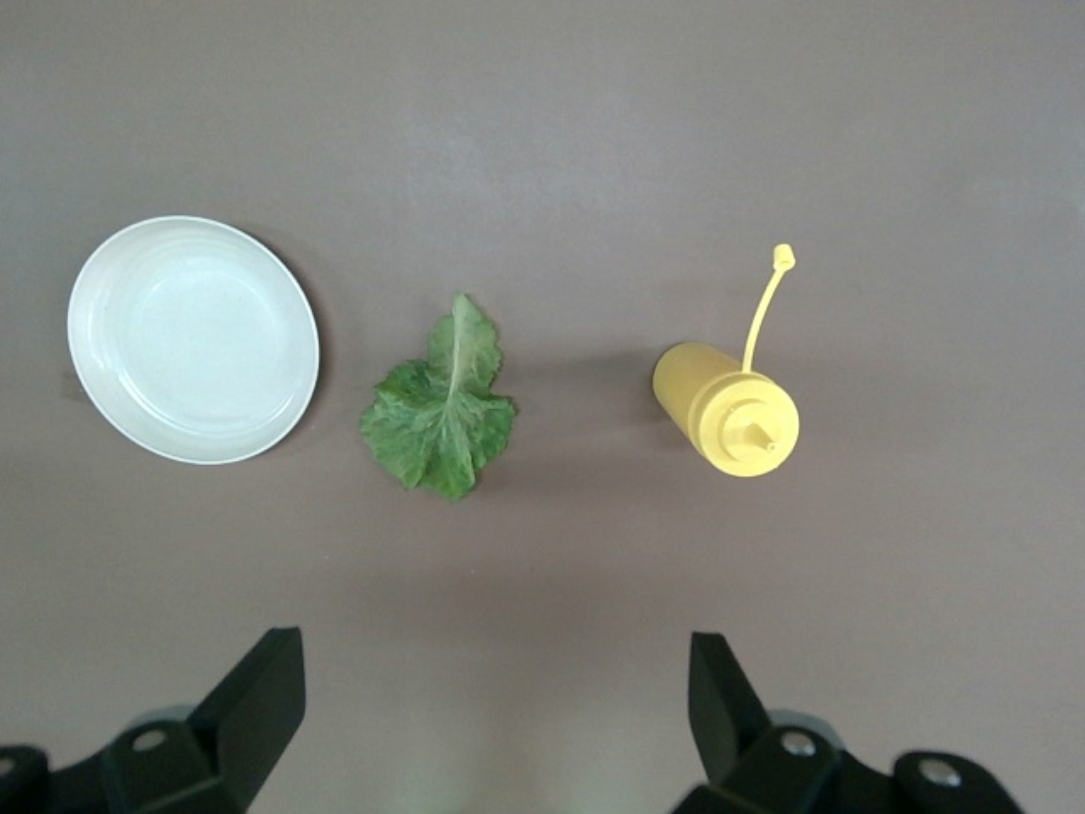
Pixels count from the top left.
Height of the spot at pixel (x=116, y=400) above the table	1.7cm
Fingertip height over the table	40.0cm
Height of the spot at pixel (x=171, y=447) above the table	1.8cm
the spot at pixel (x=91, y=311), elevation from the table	1.8cm
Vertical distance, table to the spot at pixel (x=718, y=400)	16.2cm
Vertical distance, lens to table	54.5cm
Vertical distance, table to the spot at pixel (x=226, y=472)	0.0cm
